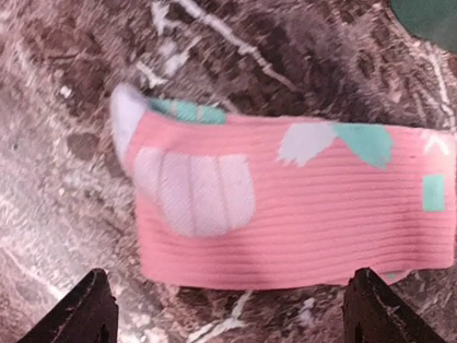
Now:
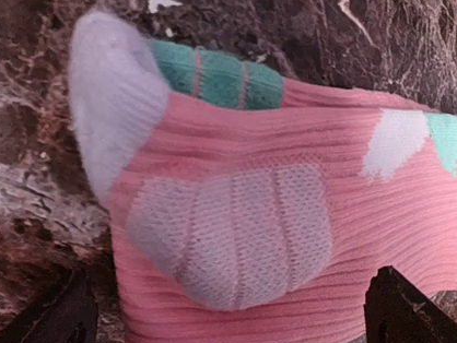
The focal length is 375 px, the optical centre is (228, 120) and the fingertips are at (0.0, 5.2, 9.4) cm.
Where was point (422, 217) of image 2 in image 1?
[352, 197]
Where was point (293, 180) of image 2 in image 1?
[228, 162]
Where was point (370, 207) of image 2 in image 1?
[289, 181]
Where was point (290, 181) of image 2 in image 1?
[225, 162]
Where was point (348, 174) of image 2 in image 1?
[265, 160]
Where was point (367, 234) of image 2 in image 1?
[289, 198]
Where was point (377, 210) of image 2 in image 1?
[297, 184]
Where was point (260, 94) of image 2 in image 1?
[208, 120]
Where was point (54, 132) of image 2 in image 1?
[106, 146]
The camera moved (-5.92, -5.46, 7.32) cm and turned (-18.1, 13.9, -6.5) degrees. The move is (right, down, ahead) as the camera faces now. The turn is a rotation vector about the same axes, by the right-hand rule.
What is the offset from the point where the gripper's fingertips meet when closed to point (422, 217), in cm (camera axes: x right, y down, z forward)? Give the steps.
Same point in image 1: (352, 197)
Lens distortion: too large to triangulate
Depth ≈ 12.5 cm
Right of the camera ≈ 7.3 cm
Down from the camera ≈ 3.7 cm
From the fingertips = (right, down, depth) − fingertips = (7.3, 3.7, 12.5) − (0.0, 5.2, 9.4) = (7.3, -1.5, 3.1) cm
Between the fingers? no
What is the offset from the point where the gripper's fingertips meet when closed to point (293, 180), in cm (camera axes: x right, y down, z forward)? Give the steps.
Same point in image 1: (228, 162)
Lens distortion: small
Corrected for the turn = (228, 162) rotated by (18.1, -13.9, 6.5) degrees = (136, 36)
Disparity in x = 136 − 293 = -157 px
Pixels from centre = 136 − 228 = -92 px
Depth = (focal length × move right − pixels from centre × move ahead) ÷ disparity = (375 × (-5.92) − (-92) × 7.32) ÷ (-157) = (-2220 − (-673.44)) ÷ (-157) = -1546.56 ÷ (-157) = 9.9 cm
Right of the camera = (x − centre x) × depth ÷ focal length = (293 − 228) × 9.9 ÷ 375 = 1.7 cm
Down from the camera = (y − centre y) × depth ÷ focal length = (180 − 120) × 9.9 ÷ 375 = 1.6 cm
From the fingertips = (right, down, depth) − fingertips = (1.7, 1.6, 9.9) − (0.0, 5.2, 9.4) = (1.7, -3.6, 0.5) cm
Between the fingers? no
